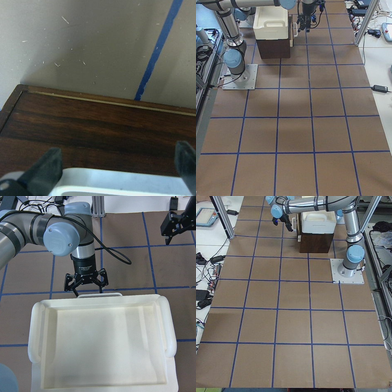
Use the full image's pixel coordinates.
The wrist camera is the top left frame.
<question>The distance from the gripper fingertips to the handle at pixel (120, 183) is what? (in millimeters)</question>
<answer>Around 31 millimeters</answer>
